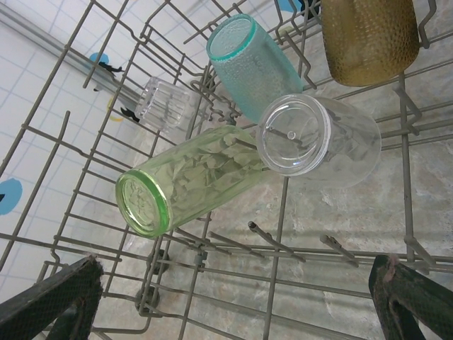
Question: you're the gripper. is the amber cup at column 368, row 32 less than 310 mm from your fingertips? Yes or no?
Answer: Yes.

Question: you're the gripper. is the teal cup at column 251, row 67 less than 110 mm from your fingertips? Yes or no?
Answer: No.

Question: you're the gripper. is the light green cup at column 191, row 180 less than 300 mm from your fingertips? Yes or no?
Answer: Yes.

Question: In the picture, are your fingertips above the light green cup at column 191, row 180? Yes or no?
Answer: No.

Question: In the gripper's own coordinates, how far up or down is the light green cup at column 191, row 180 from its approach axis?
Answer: Down 38 mm.

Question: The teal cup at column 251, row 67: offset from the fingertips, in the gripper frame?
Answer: Right 16 mm, then up 46 mm, then forward 201 mm.

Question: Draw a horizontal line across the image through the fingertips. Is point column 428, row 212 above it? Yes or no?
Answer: Yes.

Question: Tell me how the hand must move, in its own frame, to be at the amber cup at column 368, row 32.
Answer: Right 100 mm, then up 76 mm, then forward 160 mm.

